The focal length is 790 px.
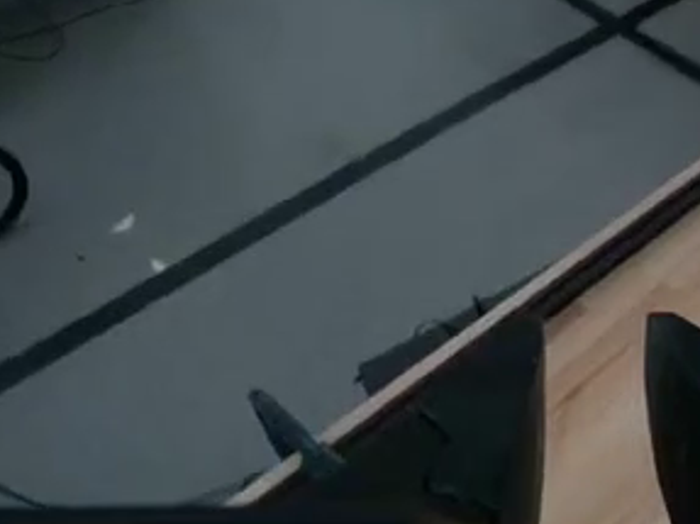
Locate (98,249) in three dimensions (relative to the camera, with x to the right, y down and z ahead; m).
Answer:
(-0.577, -0.033, 2.040)

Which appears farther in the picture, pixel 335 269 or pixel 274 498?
pixel 335 269

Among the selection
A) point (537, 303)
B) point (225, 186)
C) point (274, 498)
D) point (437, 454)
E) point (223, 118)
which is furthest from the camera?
point (223, 118)

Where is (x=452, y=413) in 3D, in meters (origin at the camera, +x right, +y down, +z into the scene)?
(0.010, 0.014, 0.075)

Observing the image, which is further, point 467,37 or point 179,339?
point 467,37

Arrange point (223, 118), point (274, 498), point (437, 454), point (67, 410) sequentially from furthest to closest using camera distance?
point (223, 118) > point (67, 410) > point (274, 498) > point (437, 454)

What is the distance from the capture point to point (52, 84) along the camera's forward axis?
250.0 centimetres

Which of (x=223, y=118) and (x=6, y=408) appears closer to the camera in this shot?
(x=6, y=408)

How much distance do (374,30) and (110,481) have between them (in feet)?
4.98

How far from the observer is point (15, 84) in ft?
8.27

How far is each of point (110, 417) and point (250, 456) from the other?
0.31 meters

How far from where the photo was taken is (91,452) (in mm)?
1687

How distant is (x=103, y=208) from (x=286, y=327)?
63.6 centimetres

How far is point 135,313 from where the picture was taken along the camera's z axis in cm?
190.0

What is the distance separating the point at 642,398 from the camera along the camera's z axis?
0.61 m

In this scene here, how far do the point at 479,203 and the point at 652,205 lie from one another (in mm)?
1240

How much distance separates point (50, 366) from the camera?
6.055 ft

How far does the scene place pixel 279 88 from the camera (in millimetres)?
2357

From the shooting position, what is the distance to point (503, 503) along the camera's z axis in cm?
6.3

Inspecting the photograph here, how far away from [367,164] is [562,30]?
0.82 metres

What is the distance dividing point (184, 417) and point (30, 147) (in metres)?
1.02

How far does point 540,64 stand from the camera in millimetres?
2280

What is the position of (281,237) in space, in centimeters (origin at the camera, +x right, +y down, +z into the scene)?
(-15.3, -6.0, 198.2)
